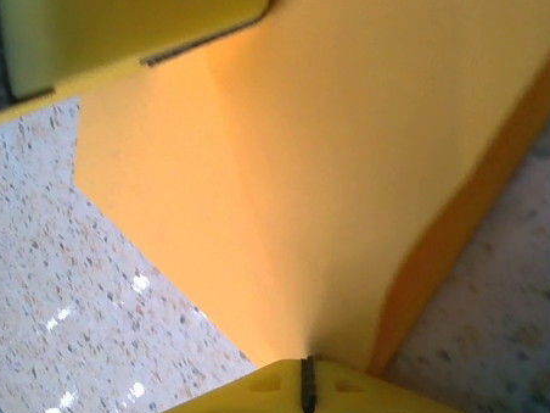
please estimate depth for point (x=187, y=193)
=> Seen from the camera, point (x=187, y=193) lies at a depth of 10.5 centimeters.
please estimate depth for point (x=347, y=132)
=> Seen from the camera, point (x=347, y=132) lies at a depth of 7.3 centimeters.
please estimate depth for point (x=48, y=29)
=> Seen from the camera, point (x=48, y=29) lies at a depth of 4.9 centimeters.
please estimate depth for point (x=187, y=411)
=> Seen from the camera, point (x=187, y=411) lies at a depth of 7.1 centimeters.
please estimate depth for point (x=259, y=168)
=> Seen from the camera, point (x=259, y=168) lies at a depth of 8.8 centimeters.
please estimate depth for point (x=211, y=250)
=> Seen from the camera, point (x=211, y=250) lies at a depth of 10.6 centimeters.
